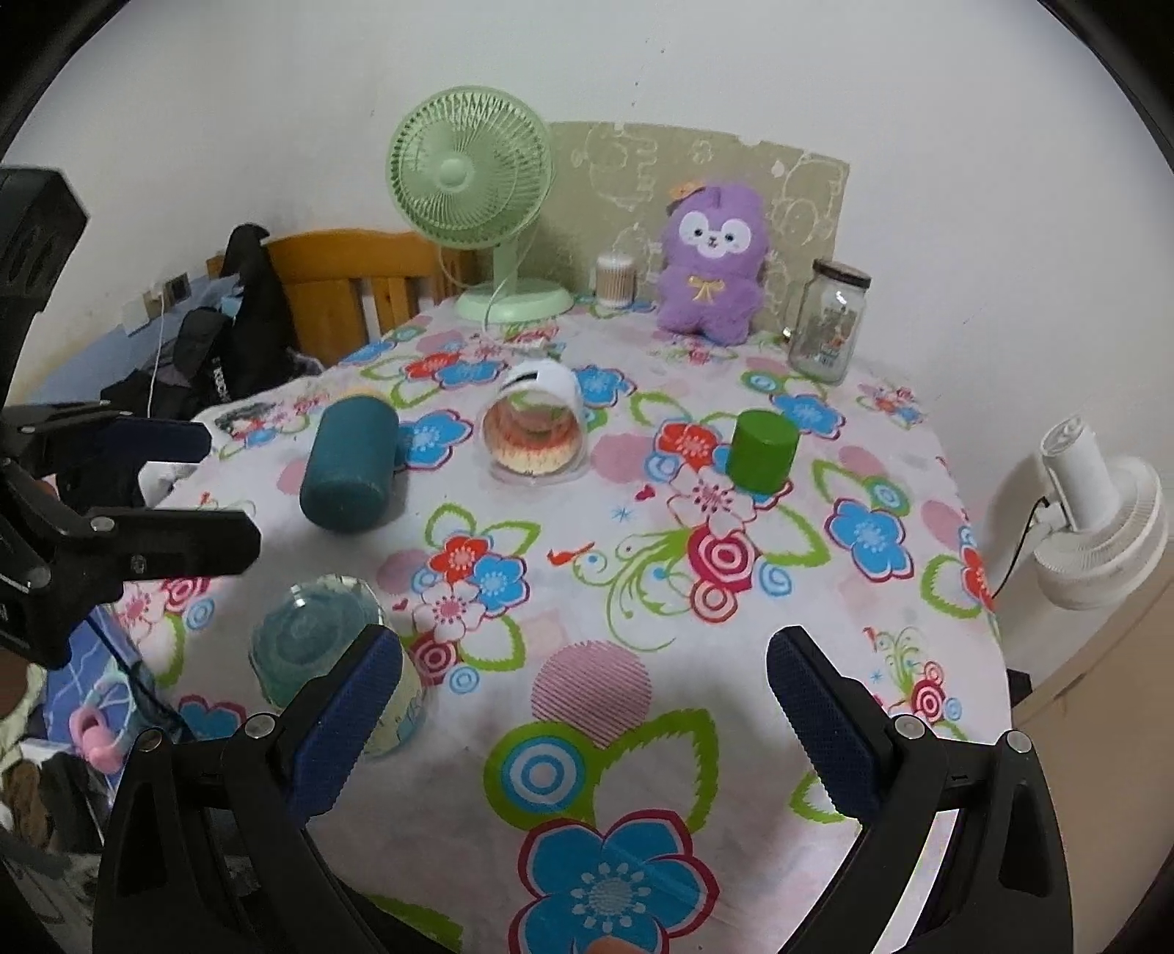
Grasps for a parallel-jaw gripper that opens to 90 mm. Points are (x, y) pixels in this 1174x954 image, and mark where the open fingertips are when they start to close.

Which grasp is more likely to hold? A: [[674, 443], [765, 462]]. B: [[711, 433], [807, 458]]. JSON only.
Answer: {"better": "B", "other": "finger_hits_object"}

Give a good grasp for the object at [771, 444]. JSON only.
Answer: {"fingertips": [[718, 443], [801, 473]]}

